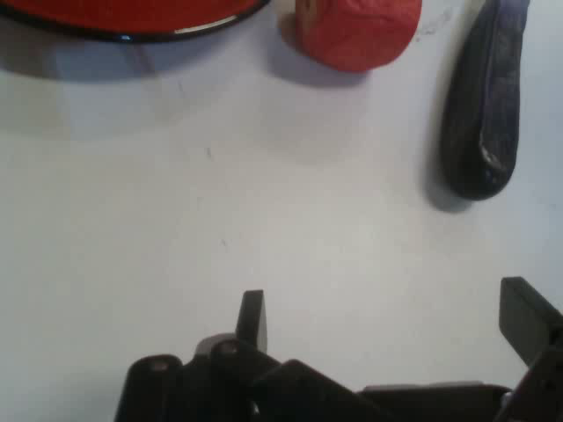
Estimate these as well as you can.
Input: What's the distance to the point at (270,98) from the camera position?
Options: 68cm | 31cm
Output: 31cm
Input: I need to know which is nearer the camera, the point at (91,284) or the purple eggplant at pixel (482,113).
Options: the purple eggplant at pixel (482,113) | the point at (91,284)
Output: the point at (91,284)
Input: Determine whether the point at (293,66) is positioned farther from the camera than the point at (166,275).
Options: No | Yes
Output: Yes
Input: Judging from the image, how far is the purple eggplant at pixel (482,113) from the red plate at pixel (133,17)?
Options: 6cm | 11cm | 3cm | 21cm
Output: 21cm
